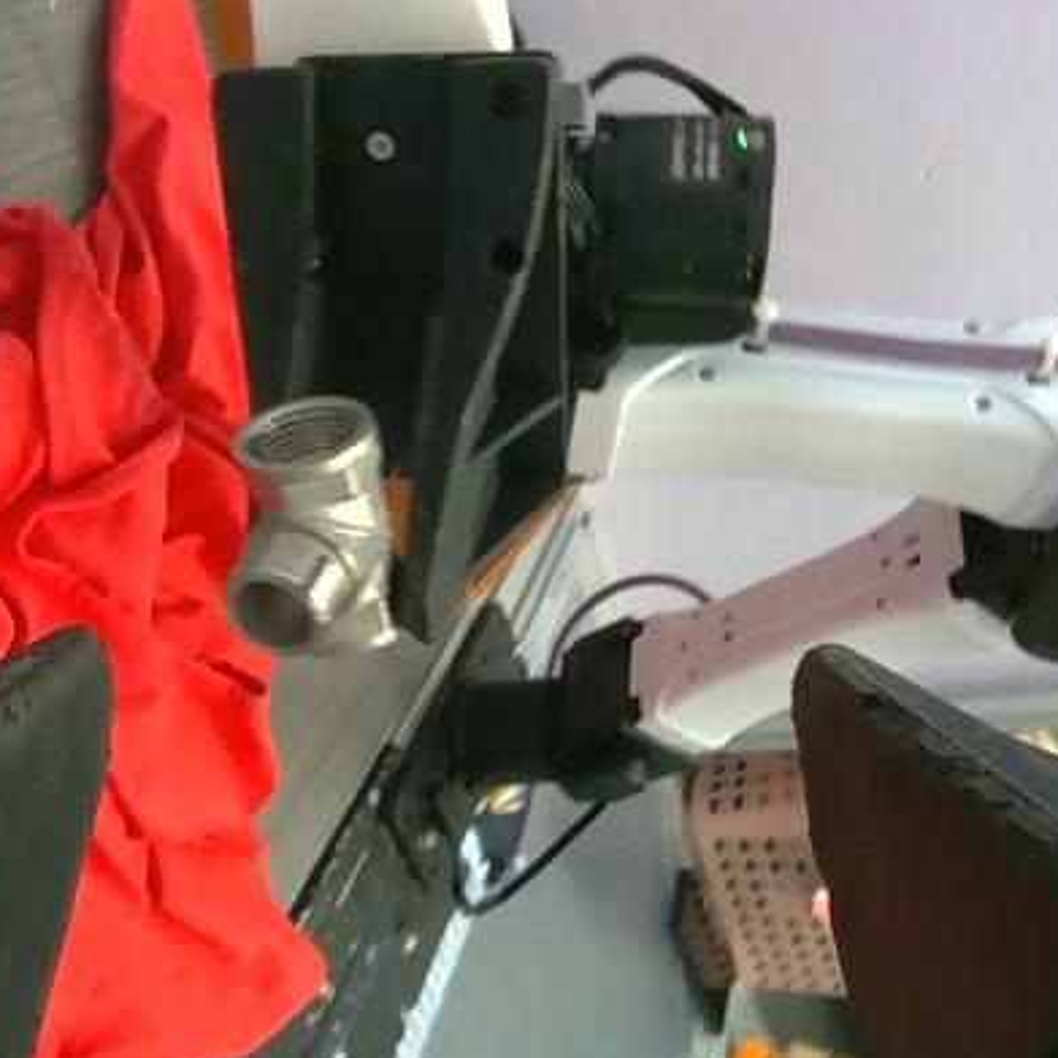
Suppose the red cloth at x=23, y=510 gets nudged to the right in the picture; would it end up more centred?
yes
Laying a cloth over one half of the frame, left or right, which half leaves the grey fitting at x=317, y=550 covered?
left
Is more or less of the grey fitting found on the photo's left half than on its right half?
more
